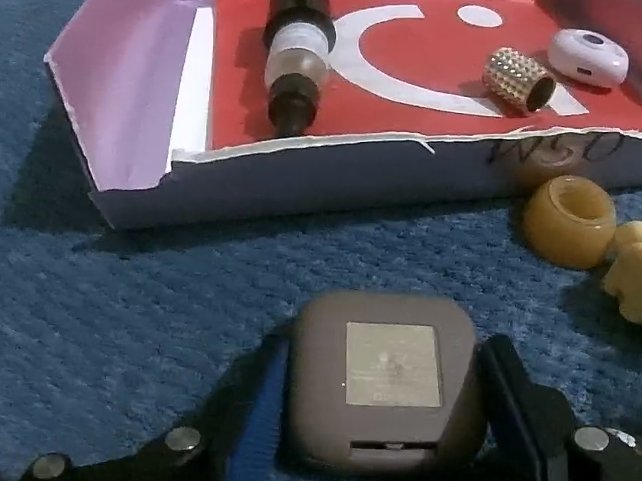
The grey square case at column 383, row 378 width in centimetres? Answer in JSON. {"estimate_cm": 4.4}
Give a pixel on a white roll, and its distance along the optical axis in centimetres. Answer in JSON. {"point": null, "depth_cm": null}
